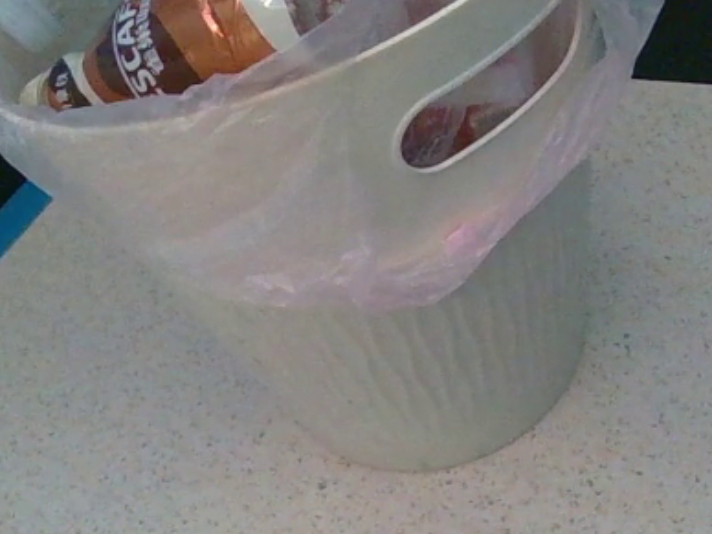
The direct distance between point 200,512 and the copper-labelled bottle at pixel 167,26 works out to 34.5 cm.
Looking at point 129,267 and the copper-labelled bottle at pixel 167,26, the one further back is point 129,267.
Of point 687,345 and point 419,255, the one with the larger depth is point 687,345.
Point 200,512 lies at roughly 47.3 cm from the camera.
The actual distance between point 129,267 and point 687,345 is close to 47.1 cm.
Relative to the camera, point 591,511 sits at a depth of 39.8 cm.
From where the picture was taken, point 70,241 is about 71.5 cm away.
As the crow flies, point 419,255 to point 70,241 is 55.3 cm.
